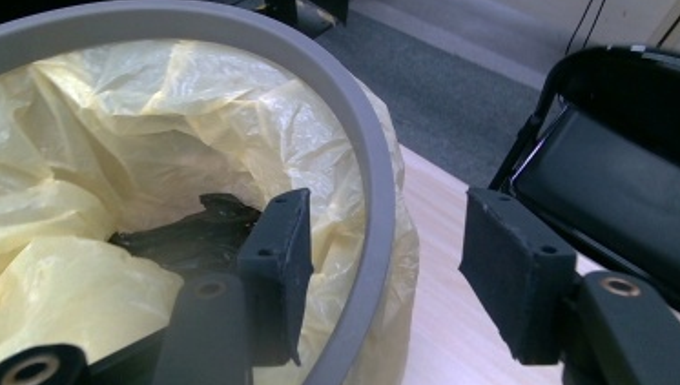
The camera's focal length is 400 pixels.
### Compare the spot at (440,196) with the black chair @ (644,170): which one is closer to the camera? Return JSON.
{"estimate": "spot at (440,196)"}

